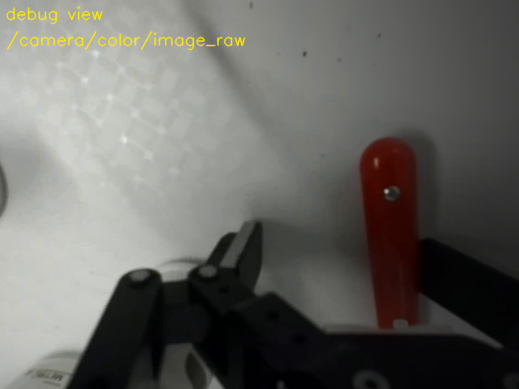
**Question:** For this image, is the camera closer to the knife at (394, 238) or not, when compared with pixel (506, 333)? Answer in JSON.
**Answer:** {"result": false}

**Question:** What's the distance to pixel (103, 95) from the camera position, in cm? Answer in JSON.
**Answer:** {"result_cm": 15.3}

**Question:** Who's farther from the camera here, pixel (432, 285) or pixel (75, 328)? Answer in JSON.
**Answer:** {"result": "pixel (75, 328)"}

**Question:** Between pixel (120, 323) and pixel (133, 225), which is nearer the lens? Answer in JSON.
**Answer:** {"result": "pixel (120, 323)"}

